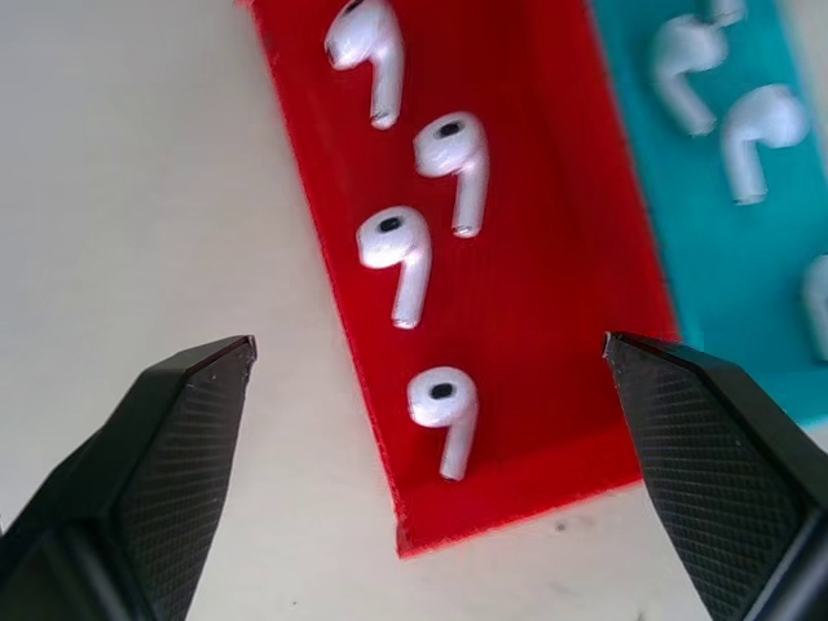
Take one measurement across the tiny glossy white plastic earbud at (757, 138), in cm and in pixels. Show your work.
Real size ≈ 3.6 cm
Edge pixels: (730, 180), (789, 91)
Size in pixels = √((789 - 730)² + (180 - 91)²) = 107 px
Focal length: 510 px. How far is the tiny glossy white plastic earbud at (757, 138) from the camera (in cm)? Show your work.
Distance from the camera = focal length × real size / size in pixels = 510 × 3.6 / 107 = 17.2 cm
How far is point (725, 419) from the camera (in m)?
0.067
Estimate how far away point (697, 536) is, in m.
0.073
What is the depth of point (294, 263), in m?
0.172
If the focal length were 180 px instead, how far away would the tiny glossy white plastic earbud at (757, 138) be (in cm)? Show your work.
Distance from the camera = focal length × real size / size in pixels = 180 × 3.6 / 107 = 6.1 cm
